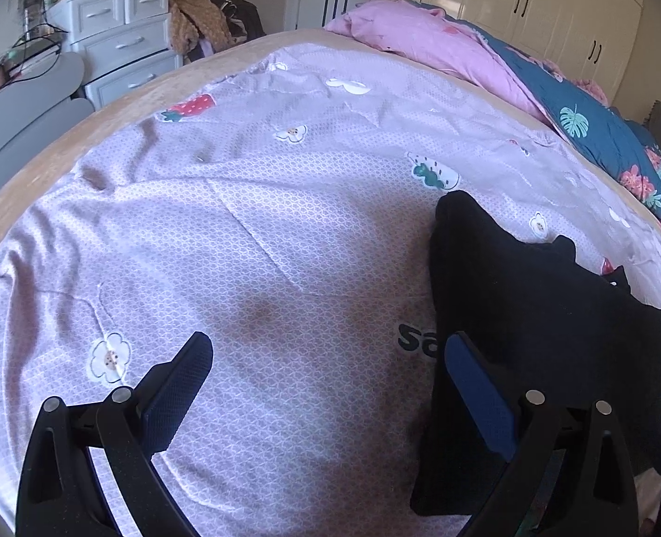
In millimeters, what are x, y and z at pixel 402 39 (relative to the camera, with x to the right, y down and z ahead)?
(255, -794, 744)

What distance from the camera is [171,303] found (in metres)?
0.15

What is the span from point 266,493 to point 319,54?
58.2cm

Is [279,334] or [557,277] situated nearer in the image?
[279,334]

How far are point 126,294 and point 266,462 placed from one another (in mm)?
131

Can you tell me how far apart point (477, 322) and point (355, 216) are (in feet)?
0.37

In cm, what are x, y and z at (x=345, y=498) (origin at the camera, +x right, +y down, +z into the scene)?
(0.7, 11.0, 10.4)

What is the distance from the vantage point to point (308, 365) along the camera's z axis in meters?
0.14

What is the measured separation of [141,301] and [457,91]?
578 mm

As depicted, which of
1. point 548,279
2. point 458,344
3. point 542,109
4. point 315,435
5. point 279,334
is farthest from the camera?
point 542,109

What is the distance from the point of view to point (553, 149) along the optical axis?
45.1 cm

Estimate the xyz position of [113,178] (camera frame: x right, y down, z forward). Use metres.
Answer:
(-0.199, -0.080, 0.198)

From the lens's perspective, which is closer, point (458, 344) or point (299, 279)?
point (458, 344)

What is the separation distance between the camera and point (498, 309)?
0.539 ft

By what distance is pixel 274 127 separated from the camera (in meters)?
0.27

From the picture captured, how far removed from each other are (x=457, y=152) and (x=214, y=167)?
278 millimetres

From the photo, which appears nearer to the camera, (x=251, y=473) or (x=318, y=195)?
(x=251, y=473)

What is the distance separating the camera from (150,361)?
0.425 ft

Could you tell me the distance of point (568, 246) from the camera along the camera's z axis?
223 millimetres

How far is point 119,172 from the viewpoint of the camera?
0.664 ft

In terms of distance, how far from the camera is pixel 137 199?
190 millimetres

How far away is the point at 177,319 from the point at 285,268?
74mm

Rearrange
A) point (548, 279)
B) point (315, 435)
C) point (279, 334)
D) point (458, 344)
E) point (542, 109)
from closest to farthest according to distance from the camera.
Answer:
point (458, 344) → point (315, 435) → point (279, 334) → point (548, 279) → point (542, 109)
